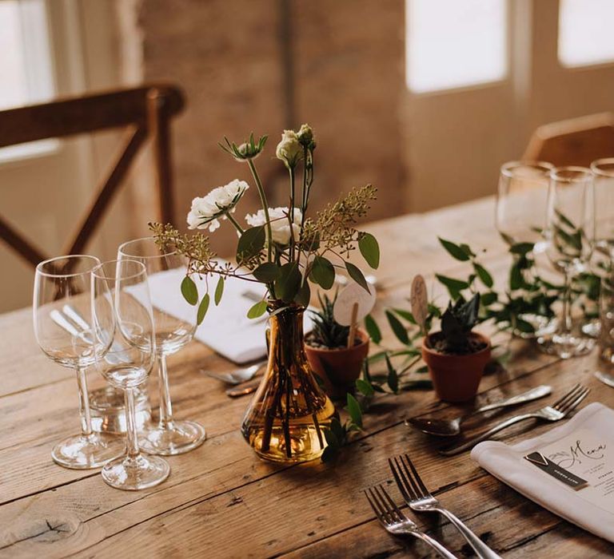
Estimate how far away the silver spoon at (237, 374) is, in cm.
133.9
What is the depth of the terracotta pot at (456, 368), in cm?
122.1
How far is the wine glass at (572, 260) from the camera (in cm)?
139.4
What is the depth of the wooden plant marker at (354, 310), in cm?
119.8
